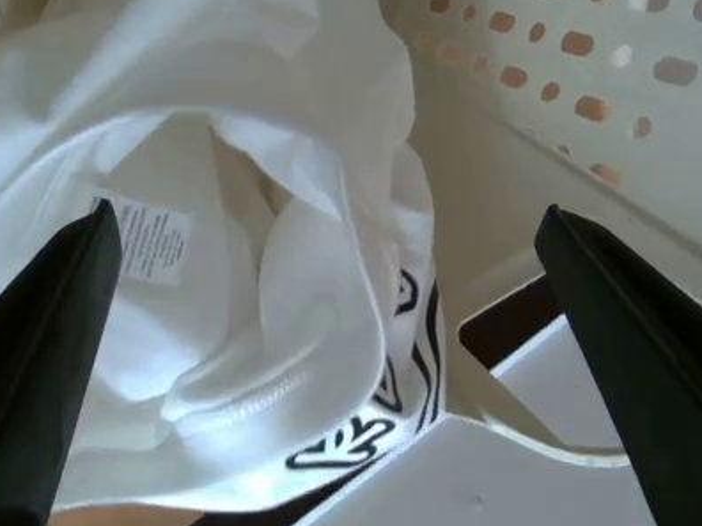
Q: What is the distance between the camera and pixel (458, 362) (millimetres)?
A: 296 millimetres
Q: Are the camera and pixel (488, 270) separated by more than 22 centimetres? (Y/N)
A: Y
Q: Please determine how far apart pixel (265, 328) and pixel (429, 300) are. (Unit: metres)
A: 0.090 metres
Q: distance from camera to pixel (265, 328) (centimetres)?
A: 20.5 centimetres
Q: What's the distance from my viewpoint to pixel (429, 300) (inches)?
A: 10.5 inches
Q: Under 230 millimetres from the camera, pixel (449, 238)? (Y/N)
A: N
